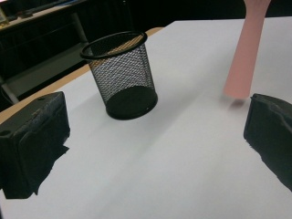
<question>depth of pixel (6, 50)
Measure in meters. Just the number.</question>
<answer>1.479</answer>
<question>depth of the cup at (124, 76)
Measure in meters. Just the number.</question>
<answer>0.245</answer>
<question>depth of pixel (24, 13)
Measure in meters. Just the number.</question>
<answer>1.178</answer>
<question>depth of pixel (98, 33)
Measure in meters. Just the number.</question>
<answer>1.910</answer>
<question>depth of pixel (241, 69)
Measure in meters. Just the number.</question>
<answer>0.221</answer>
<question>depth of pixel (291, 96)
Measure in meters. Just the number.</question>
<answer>0.253</answer>
